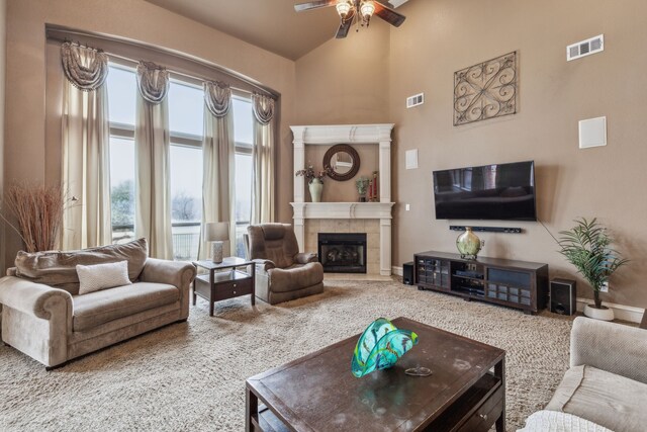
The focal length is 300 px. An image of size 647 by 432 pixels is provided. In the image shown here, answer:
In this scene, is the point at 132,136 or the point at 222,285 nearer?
the point at 222,285

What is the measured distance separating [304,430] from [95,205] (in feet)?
13.3

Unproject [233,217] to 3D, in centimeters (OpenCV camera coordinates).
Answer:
(-157, 2, 525)

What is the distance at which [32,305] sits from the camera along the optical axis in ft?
7.16

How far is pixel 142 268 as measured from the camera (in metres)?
3.35

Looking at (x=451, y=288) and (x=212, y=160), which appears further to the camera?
(x=212, y=160)

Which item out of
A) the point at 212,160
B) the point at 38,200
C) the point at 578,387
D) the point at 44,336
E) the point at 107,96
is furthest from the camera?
the point at 212,160

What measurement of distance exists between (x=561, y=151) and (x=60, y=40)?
627cm

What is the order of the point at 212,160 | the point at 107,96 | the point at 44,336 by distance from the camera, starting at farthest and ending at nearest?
the point at 212,160
the point at 107,96
the point at 44,336

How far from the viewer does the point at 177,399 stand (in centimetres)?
193

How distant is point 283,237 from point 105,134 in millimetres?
2724

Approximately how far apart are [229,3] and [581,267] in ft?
18.5

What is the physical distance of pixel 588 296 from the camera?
3551 millimetres

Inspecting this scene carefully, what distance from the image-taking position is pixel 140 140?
4238mm

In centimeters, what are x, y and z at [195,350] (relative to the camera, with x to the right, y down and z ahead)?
(-110, 116, 260)

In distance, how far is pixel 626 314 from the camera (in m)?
3.30

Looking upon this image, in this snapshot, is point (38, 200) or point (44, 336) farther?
point (38, 200)

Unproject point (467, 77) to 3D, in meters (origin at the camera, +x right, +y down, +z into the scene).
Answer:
(2.17, -2.09, 4.55)

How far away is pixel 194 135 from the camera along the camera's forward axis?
4.90m

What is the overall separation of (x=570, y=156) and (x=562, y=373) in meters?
2.66

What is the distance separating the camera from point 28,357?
2.46m

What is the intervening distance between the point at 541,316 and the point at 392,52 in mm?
4830

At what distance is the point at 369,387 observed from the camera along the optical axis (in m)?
1.34
